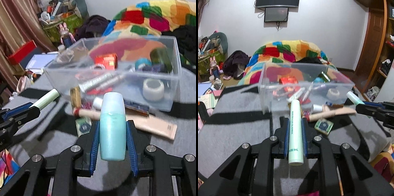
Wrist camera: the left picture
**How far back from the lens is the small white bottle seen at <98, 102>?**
8.7 inches

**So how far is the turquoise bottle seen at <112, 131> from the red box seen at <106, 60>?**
9.4 inches

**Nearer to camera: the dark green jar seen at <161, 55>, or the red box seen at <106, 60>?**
The dark green jar

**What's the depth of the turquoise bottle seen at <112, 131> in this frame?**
4.2 inches

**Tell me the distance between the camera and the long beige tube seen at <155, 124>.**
7.0 inches

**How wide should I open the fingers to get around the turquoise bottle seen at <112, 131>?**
0.9 inches

